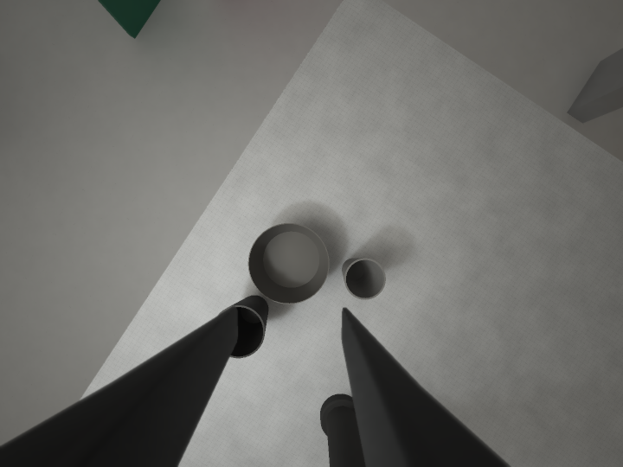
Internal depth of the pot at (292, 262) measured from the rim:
2.5 inches
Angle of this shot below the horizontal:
89 deg
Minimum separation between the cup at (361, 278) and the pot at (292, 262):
1.1 inches
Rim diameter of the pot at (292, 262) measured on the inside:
5.9 inches
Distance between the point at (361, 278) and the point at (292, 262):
6.0 inches
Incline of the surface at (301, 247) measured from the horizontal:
0 deg
